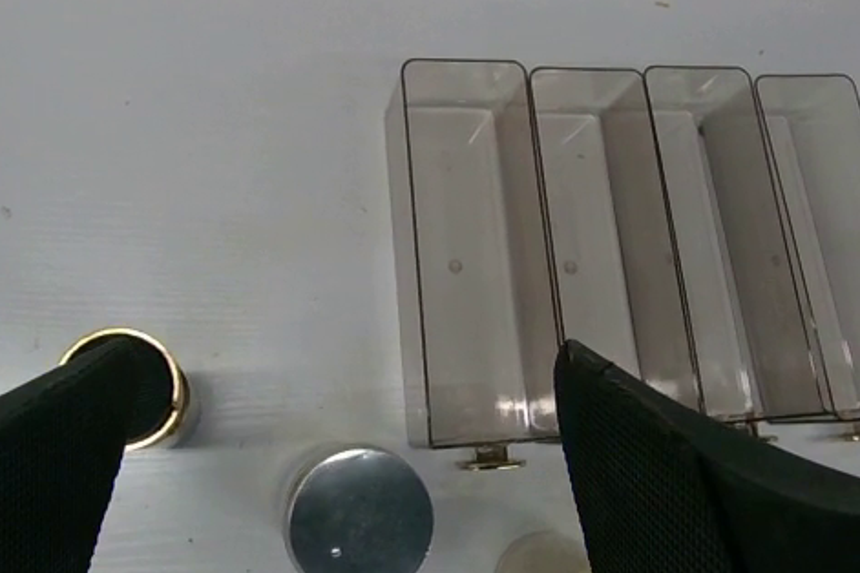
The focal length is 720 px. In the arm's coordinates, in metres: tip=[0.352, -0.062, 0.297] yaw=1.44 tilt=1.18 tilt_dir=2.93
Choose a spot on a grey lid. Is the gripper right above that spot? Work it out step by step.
Grey lid: pixel (360, 519)
Where the gripper would land: (270, 434)
Offset right in the image ~ 0.028 m
Offset up in the image ~ -0.041 m
Image right, in the arm's axes = (cos(yaw), sin(yaw)) = (cos(1.44), sin(1.44)) = (0.130, 0.991)
Image up, in the arm's axes = (-sin(yaw), cos(yaw)) = (-0.991, 0.130)
Move = offset right * image right + offset up * image up = 0.028 * (0.130, 0.991) + (-0.041) * (-0.991, 0.130) = (0.044, 0.022) m
New position = tip + move = (0.352, -0.062) + (0.044, 0.022) = (0.396, -0.040) m
Length of the move = sqrt(0.044**2 + 0.022**2) = 0.049 m
Lined up (within 0.02 m)? 0.049 >= 0.02, so no
